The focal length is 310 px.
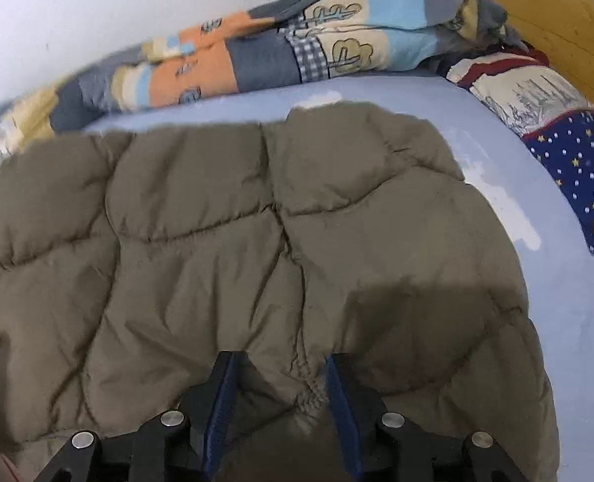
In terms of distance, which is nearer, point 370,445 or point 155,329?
point 370,445

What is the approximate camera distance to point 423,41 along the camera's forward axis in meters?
0.489

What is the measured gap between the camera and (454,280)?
12.5 centimetres

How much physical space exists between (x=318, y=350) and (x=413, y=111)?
462 mm

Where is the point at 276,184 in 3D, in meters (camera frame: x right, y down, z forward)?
(-0.010, -0.030, 0.159)

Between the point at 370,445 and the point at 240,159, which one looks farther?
the point at 240,159

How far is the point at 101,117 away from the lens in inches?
22.06

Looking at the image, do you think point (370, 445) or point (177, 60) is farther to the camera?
point (177, 60)

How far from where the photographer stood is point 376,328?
0.114 meters

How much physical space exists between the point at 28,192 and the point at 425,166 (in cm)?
23.6

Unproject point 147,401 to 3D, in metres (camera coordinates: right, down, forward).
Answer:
(-0.055, 0.058, 0.092)

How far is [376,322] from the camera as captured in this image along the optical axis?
115 mm

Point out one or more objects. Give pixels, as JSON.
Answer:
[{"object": "wooden headboard", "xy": [583, 39]}]

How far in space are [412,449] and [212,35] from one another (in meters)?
0.715

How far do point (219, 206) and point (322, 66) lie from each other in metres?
0.498

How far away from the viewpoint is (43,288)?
10.7 centimetres

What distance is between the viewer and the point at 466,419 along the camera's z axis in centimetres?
9.2

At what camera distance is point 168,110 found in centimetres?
51.1
